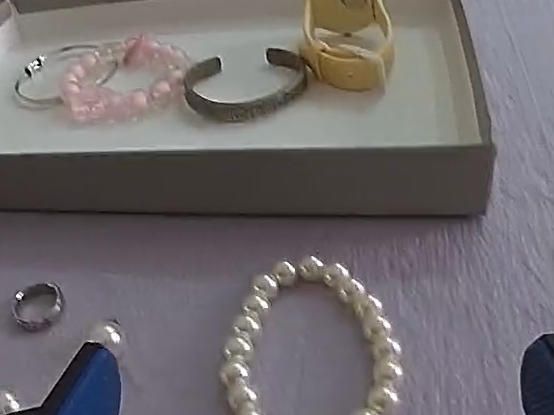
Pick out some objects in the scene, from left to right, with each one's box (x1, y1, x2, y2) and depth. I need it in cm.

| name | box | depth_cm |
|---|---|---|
| silver ring | [11, 281, 64, 332] | 21.6 |
| pink bead bracelet | [61, 35, 190, 123] | 32.3 |
| silver bangle | [183, 48, 310, 123] | 30.0 |

